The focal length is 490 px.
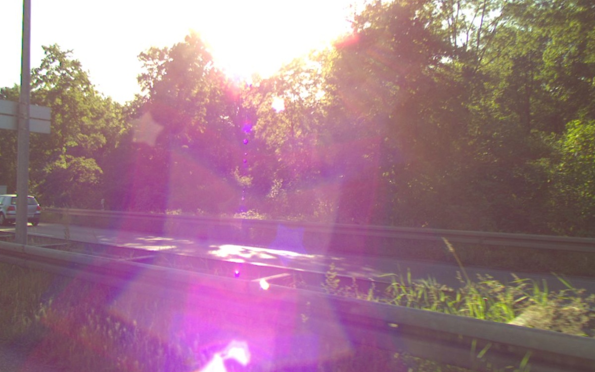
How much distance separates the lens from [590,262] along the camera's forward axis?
11.4m

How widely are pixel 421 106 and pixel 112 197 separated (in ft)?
62.4

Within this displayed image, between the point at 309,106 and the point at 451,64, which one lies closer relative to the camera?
the point at 451,64

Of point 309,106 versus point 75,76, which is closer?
point 309,106

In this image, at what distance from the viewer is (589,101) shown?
37.9 m

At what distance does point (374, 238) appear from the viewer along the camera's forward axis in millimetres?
14412

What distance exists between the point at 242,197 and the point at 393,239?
11923 mm

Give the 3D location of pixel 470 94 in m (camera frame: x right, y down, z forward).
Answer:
(6.55, -3.42, 19.81)

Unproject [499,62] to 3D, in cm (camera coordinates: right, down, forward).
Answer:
(1544, -928, 4004)

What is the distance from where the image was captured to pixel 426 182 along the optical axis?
18.0 meters

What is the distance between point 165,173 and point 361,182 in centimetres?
1744

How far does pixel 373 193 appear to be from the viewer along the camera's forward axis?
18193 millimetres

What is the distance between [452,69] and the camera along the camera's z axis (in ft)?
66.3

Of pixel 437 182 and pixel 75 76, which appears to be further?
pixel 75 76

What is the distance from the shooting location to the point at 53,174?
110ft

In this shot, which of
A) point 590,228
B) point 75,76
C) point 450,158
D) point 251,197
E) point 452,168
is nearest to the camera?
point 590,228

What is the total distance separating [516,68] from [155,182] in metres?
34.9

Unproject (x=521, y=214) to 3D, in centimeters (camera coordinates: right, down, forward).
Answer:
(646, 79, 1533)

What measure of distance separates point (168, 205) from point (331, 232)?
43.8 ft

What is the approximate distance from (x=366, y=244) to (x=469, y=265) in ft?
9.18

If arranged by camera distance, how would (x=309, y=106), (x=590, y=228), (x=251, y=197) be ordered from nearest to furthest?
(x=590, y=228) → (x=251, y=197) → (x=309, y=106)

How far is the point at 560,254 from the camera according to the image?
39.5 feet

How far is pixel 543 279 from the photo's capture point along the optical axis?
35.4ft
